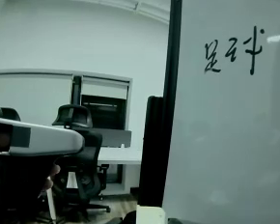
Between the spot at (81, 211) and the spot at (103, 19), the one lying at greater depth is the spot at (103, 19).
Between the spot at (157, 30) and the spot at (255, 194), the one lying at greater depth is the spot at (157, 30).
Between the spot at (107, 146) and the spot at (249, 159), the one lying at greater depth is the spot at (107, 146).
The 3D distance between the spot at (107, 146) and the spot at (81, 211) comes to 0.90 m.
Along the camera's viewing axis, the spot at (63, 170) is 1.25 m out.
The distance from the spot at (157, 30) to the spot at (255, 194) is 2.68 m.
